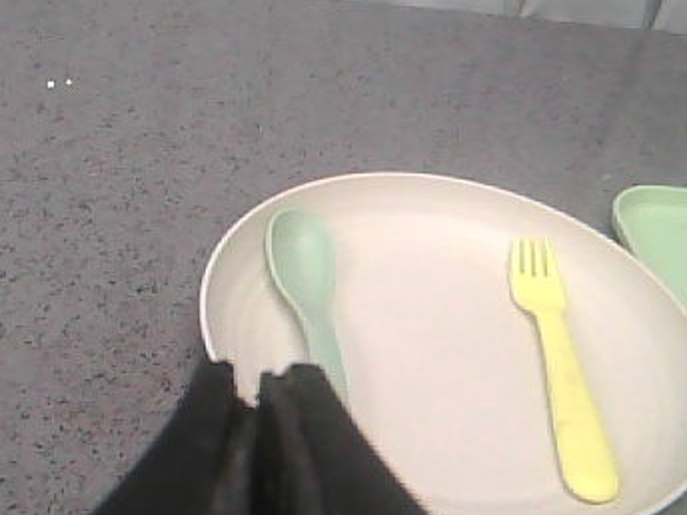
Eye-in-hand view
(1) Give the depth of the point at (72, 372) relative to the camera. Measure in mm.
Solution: 412 mm from the camera.
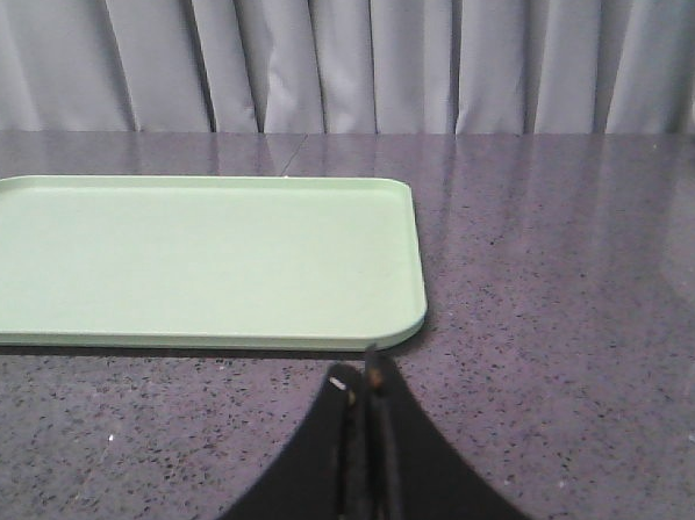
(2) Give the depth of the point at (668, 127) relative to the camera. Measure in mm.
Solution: 712 mm from the camera.
